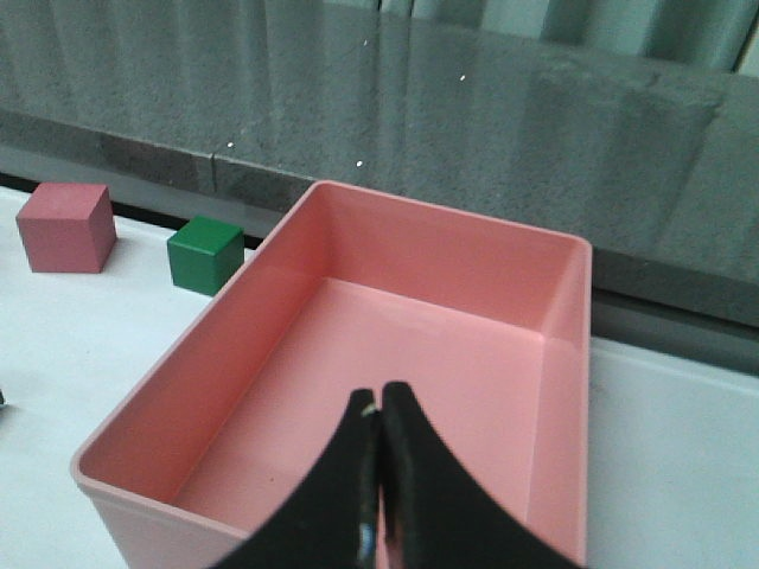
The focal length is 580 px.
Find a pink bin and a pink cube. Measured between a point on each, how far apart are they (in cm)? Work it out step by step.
Pink bin: at (372, 289), depth ≈ 55.1 cm
Pink cube: at (67, 228), depth ≈ 51.3 cm
Offset across the image ≈ 27.2 cm
Depth offset = 55.1 − 51.3 = 3.8 cm
Straight-line distance = √(offset across the image² + depth offset²) = √(27.2² + 3.8²) = 27.5 cm
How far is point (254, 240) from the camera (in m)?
0.59
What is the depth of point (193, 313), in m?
0.51
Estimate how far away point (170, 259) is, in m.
0.52
